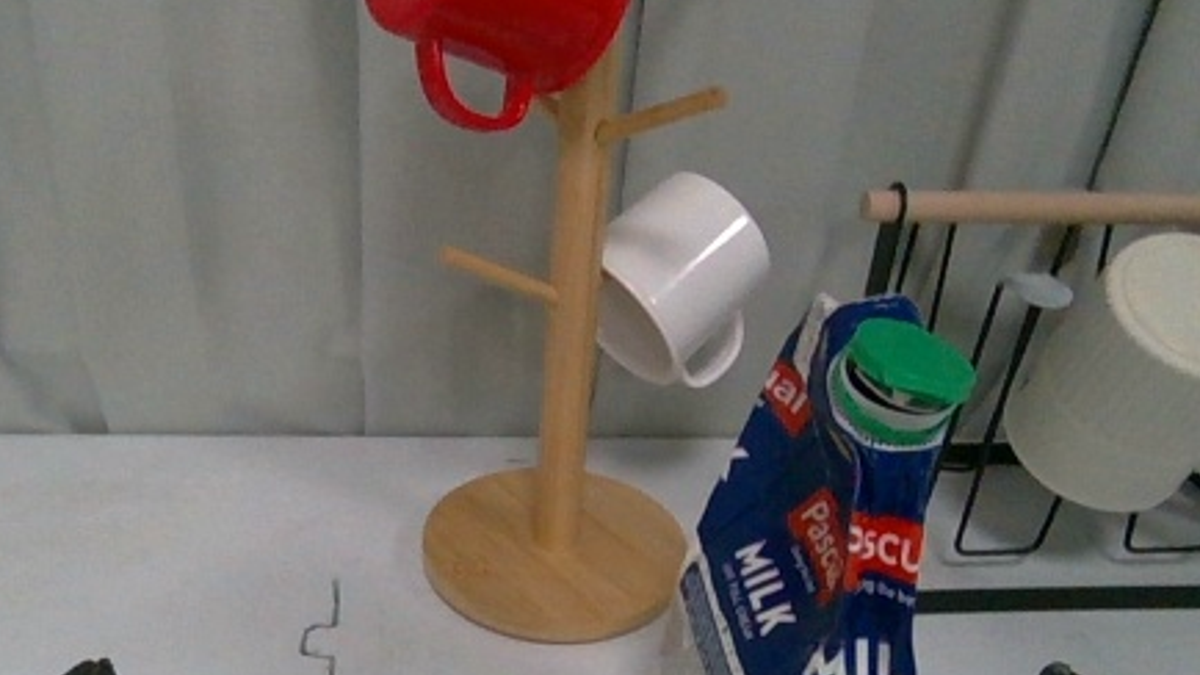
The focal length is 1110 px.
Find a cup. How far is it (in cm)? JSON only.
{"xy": [684, 255], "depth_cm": 46.1}
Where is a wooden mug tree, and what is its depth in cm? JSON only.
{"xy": [559, 554], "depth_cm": 52.0}
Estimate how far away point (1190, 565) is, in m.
0.54
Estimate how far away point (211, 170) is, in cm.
52.0
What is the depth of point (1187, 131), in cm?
51.5
